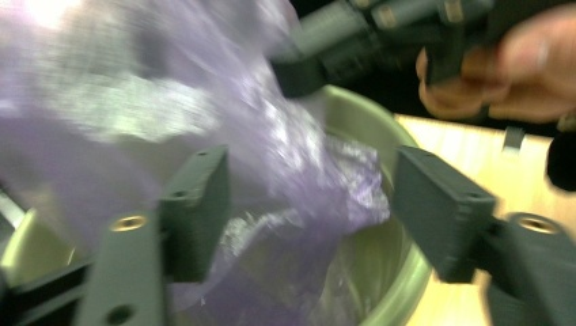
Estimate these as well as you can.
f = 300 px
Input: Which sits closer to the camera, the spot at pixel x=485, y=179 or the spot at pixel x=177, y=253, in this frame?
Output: The spot at pixel x=177, y=253
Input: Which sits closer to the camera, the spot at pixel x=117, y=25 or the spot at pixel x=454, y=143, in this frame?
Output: The spot at pixel x=117, y=25
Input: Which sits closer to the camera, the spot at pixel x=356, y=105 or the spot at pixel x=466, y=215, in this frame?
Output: The spot at pixel x=466, y=215
